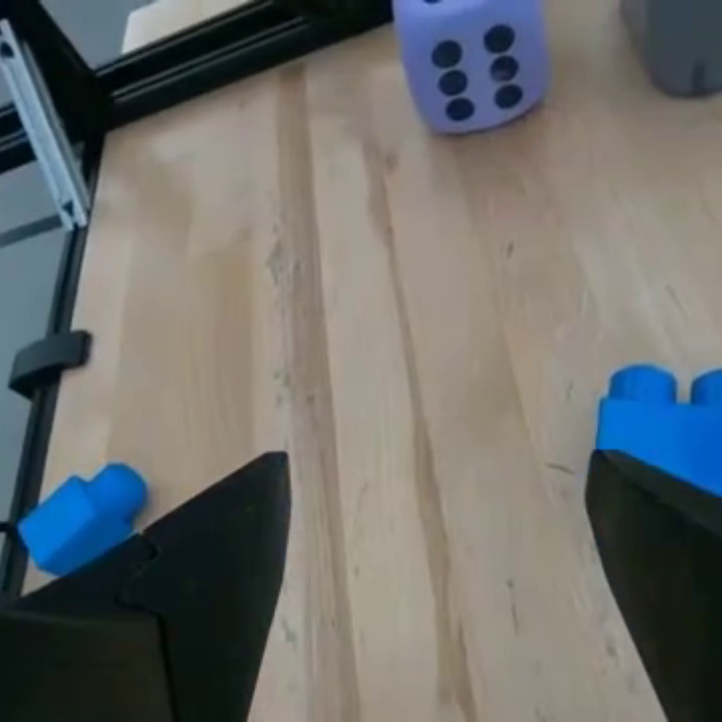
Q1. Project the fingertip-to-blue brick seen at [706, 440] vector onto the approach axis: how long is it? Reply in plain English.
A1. That'd be 121 mm.

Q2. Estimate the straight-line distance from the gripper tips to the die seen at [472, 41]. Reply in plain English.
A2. Close to 317 mm.

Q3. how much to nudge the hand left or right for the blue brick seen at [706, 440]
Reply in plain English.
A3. 113 mm to the right or so.

